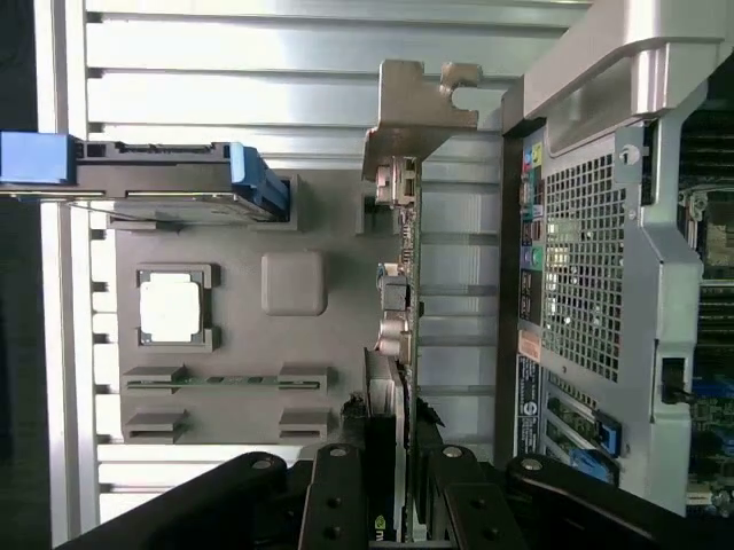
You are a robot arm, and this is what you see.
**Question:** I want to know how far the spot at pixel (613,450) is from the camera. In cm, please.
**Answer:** 21.1 cm

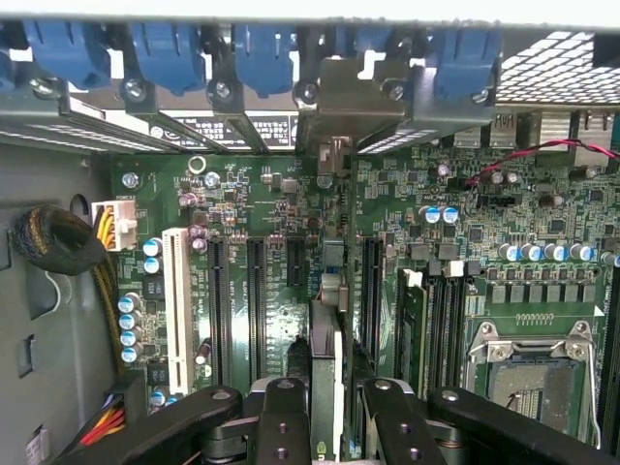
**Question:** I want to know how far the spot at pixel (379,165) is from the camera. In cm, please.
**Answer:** 20.1 cm

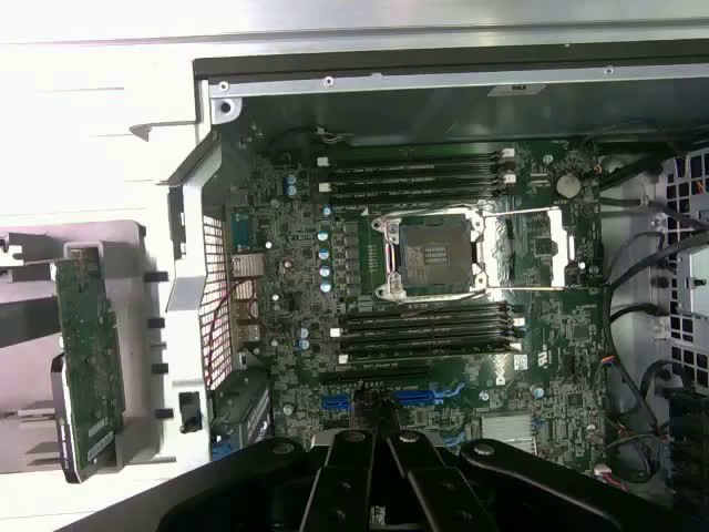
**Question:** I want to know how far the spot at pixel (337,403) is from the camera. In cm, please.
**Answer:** 36.0 cm

